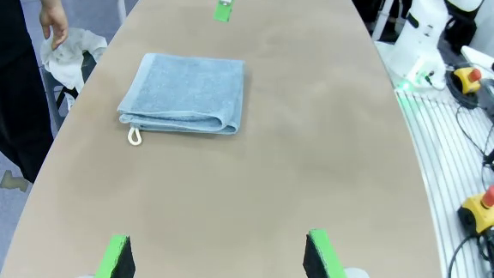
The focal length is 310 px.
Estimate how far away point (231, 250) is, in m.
0.36
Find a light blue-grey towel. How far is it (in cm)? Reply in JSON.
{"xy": [177, 93], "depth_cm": 52.0}
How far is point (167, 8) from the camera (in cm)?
71.3
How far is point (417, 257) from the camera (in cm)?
35.4
